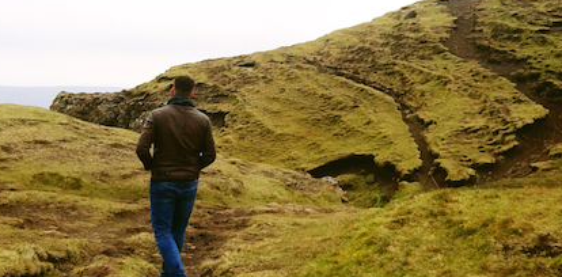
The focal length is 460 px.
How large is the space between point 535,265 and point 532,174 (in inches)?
1181

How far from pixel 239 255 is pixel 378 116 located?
159ft

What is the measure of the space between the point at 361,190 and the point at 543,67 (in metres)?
29.5

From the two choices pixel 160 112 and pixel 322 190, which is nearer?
pixel 160 112

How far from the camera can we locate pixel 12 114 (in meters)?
41.4

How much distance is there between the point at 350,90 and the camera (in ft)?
237

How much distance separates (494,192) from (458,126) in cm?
3766

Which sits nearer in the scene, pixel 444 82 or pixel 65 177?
pixel 65 177

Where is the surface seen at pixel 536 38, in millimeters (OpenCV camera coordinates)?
(37298, -14579, 64914)

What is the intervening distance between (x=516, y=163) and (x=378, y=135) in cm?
1840

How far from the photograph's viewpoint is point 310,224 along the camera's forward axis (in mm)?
20985

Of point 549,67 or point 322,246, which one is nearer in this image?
point 322,246

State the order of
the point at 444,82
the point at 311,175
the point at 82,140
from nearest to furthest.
the point at 82,140
the point at 311,175
the point at 444,82

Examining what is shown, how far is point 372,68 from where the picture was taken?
7748cm

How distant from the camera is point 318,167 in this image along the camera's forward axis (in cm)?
5364

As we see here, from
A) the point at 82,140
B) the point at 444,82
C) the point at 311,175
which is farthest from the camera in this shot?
the point at 444,82

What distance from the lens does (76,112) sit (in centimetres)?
7708

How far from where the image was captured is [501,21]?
245 ft

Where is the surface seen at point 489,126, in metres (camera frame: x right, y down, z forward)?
(22.11, -1.29, 48.04)

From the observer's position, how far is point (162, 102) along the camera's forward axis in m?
75.9

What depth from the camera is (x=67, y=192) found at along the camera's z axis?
27819 millimetres

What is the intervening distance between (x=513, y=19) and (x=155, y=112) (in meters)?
77.1

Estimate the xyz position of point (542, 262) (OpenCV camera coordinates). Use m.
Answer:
(5.46, 2.57, 9.64)
